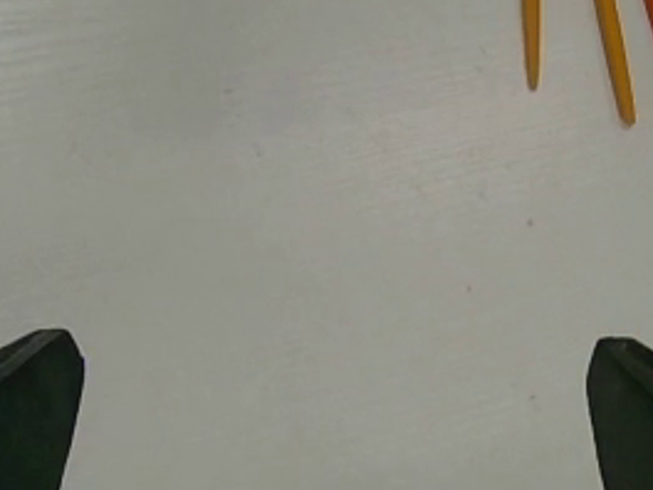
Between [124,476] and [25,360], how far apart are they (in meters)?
0.23

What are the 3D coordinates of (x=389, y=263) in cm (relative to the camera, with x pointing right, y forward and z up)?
(2.5, 38.4, -0.7)

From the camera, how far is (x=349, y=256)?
1.244 feet

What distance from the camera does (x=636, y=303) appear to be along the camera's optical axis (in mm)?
417

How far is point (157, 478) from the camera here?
355 mm

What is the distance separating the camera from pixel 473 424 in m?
0.39

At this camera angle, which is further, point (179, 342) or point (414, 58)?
point (414, 58)

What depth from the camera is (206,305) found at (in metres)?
0.36

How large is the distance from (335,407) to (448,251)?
0.255 ft

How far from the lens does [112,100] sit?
1.161ft

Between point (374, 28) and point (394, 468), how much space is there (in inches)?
6.88

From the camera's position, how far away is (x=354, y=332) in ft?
1.24

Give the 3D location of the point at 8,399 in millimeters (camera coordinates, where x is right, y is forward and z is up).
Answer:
(-40, 125, -20)

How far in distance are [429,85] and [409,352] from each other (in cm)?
10.8

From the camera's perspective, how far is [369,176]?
38.3 centimetres

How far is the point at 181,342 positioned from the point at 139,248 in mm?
38

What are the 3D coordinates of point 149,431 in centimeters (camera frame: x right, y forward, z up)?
(-6.4, 35.5, -6.8)

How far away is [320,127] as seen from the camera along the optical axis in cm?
37.7

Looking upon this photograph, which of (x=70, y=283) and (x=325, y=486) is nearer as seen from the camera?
(x=70, y=283)

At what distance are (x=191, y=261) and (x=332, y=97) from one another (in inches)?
3.31
